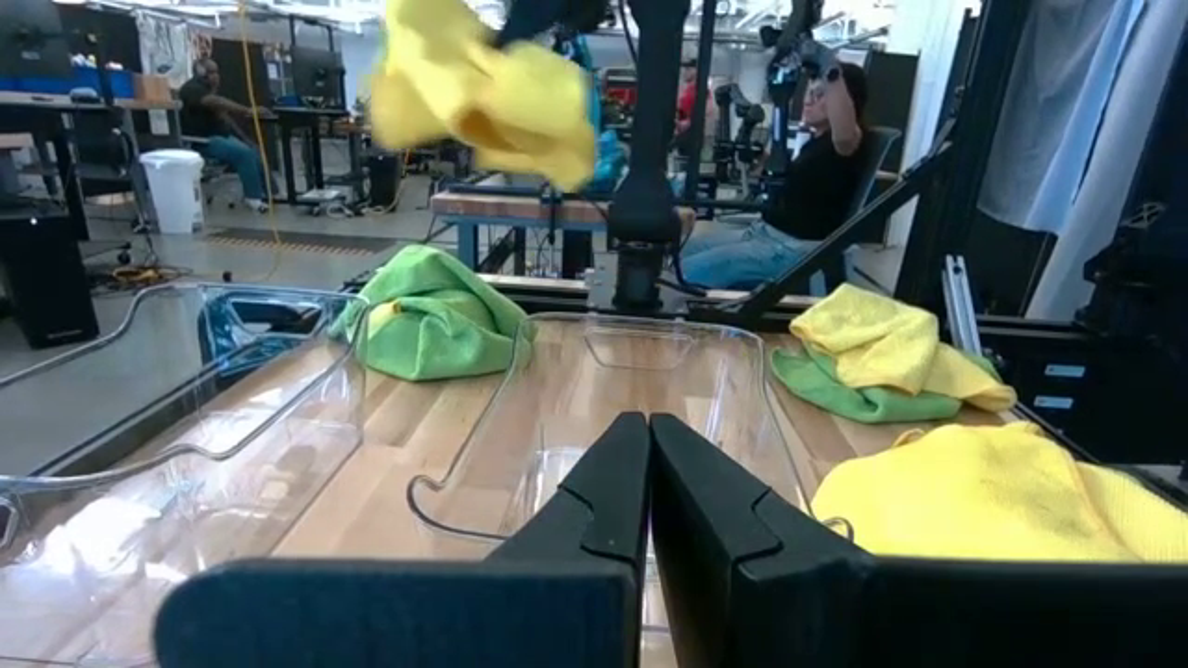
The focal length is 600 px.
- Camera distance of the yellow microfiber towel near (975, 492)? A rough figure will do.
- around 0.30 m
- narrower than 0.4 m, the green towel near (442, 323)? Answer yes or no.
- yes
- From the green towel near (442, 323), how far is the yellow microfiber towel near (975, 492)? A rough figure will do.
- around 0.44 m
